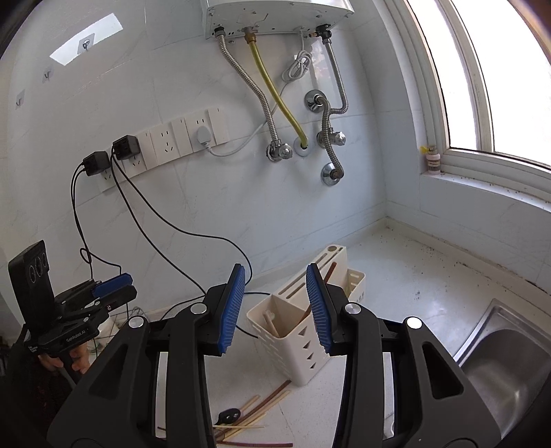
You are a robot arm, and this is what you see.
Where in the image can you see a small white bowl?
Not in the image

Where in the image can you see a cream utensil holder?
<307, 324>

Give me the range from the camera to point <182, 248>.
Roughly 50.3 cm

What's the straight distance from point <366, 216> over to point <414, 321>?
Roughly 65.3 cm

